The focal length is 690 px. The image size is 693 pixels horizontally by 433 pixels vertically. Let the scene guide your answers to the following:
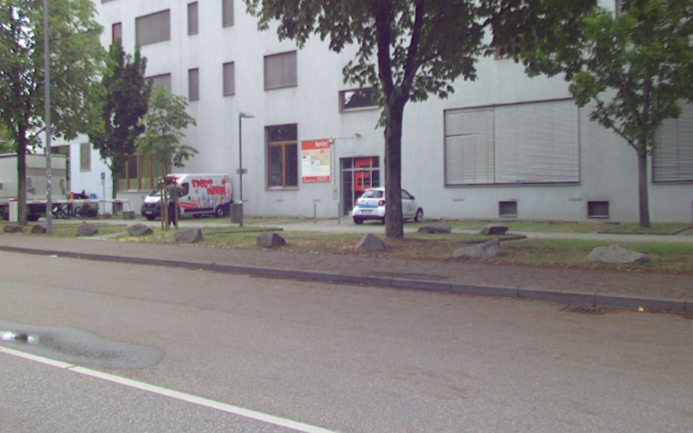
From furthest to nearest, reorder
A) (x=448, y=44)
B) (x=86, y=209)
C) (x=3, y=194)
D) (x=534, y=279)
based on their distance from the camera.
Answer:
(x=86, y=209)
(x=3, y=194)
(x=448, y=44)
(x=534, y=279)

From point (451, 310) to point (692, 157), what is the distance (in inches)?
844

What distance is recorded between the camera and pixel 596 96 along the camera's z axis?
25036 mm

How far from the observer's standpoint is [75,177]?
4762 cm

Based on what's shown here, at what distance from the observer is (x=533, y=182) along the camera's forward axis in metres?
30.0

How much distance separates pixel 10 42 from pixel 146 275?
15.0 meters

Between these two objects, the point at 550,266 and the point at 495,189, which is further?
the point at 495,189

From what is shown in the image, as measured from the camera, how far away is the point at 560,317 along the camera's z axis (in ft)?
27.9

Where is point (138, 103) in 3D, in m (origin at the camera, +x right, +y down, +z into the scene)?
(-11.94, -6.32, 38.45)

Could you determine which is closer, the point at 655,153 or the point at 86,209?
the point at 655,153

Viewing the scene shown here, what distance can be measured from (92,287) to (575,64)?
20.2m

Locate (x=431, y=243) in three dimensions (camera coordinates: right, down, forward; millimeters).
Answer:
(1812, 560, 15487)

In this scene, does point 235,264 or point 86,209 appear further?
point 86,209

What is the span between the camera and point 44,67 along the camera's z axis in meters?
25.2

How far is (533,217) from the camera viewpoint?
30.0 meters

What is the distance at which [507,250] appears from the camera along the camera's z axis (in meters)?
14.0

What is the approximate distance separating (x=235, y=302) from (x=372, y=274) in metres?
2.83

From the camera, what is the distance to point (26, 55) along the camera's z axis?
25.5 metres

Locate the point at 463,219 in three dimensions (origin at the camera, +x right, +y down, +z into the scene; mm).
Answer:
(5107, 115, 31653)

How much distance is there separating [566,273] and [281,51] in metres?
28.1

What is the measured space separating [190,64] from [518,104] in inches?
793

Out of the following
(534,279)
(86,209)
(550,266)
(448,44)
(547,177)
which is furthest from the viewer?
(86,209)

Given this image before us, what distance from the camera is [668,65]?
88.8ft
